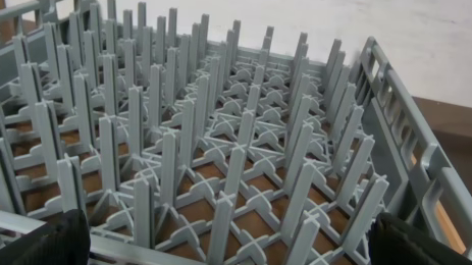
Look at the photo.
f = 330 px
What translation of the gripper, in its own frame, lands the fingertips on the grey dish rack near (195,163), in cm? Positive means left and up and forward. 4, -13, 22
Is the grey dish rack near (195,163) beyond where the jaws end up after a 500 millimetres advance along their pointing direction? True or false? False
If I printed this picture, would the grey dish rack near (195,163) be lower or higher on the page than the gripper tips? Higher
